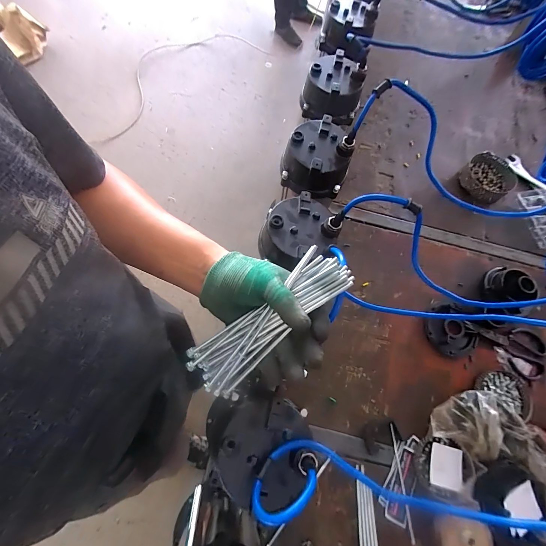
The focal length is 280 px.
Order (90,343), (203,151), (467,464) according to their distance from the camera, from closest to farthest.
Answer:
(90,343)
(467,464)
(203,151)

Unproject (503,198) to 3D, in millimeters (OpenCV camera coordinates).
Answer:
(605, -196, 745)

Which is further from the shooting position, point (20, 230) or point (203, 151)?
point (203, 151)

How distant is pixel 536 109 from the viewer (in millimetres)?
870

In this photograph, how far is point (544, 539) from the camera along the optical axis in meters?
0.47

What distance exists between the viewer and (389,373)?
23.62 inches

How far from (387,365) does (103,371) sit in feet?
1.79

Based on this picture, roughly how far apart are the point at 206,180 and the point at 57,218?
1.60 meters

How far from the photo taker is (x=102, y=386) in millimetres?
248

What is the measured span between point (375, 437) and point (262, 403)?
35.2 centimetres

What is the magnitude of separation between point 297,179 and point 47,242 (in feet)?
1.28

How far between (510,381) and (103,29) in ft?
8.96

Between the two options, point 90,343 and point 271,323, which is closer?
point 90,343

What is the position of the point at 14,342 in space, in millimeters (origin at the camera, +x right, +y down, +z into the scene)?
(-158, 43, 173)

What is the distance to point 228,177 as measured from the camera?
5.493 ft

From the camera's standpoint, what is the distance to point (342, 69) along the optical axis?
544mm

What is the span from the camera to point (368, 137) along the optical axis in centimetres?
81.3

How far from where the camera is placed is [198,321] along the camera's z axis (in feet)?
1.82

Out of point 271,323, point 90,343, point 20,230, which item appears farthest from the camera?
point 271,323

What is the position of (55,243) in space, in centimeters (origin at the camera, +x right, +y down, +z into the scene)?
(-14.9, -2.0, 19.4)

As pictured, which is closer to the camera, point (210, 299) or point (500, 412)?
point (210, 299)

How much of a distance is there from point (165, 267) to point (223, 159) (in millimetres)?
1497

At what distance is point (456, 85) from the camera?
37.21 inches
